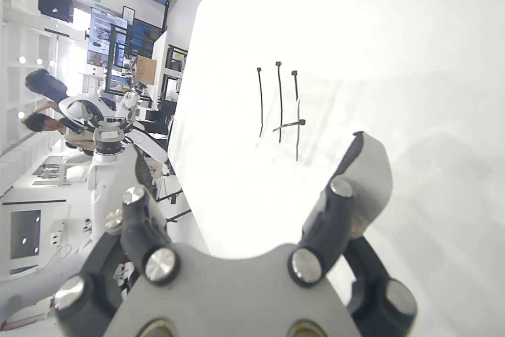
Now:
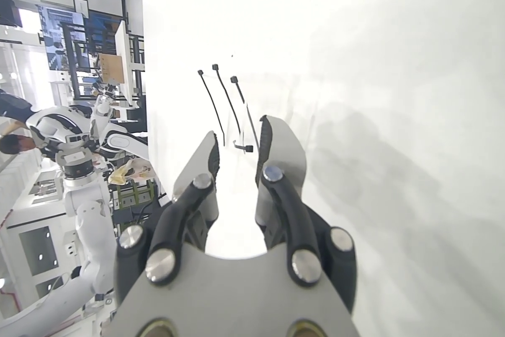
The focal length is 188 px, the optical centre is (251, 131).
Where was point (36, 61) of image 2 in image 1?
[75, 54]
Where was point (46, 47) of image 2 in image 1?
[88, 43]
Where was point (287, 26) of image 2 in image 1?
[344, 39]
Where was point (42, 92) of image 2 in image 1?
[71, 81]
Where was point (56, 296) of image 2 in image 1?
[55, 265]
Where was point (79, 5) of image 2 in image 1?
[127, 13]
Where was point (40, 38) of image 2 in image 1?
[86, 35]
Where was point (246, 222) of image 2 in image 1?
[272, 204]
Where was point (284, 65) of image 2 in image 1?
[336, 67]
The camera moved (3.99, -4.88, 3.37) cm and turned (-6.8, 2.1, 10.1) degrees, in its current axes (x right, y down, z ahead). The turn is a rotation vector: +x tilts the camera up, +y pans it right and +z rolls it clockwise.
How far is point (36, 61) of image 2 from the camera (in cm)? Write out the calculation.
Match in image 1: (75, 54)
Lens distortion: small
Without the rotation = (75, 54) rotated by (6.8, -2.1, -10.1) degrees = (38, 60)
Disparity in x = 38 - 36 = 2 px, too small to triangulate
Depth by eye ≈ 363.5 cm
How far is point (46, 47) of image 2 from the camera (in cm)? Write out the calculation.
Match in image 1: (88, 43)
Lens distortion: small
Without the rotation = (88, 43) rotated by (6.8, -2.1, -10.1) degrees = (49, 45)
Disparity in x = 49 - 46 = 3 px, too small to triangulate
Depth by eye ≈ 363.7 cm
